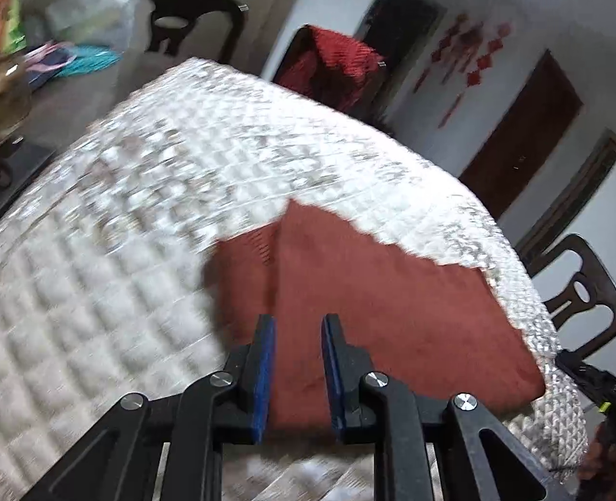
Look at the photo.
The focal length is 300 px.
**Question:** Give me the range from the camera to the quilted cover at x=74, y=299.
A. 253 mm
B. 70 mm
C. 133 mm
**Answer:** C

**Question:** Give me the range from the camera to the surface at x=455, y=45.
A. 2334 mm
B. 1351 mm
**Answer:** A

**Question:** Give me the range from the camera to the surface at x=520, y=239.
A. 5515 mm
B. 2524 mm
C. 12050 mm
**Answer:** B

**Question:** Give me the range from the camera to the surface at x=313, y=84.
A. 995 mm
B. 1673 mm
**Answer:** A

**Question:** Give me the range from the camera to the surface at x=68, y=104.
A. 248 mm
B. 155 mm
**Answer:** A

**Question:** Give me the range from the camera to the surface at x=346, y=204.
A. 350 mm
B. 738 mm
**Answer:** A

